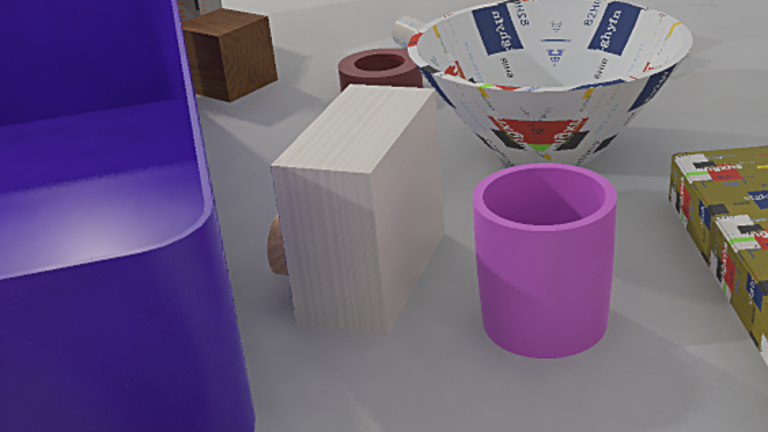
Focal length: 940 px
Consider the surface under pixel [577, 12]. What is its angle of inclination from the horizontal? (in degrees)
61°.
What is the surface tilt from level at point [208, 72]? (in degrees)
90°.
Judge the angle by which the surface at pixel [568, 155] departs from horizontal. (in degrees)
52°.
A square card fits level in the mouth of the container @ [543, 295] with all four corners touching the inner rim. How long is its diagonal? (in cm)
5 centimetres.
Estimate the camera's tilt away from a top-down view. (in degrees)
61°.
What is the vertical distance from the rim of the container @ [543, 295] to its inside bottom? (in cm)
5 centimetres.
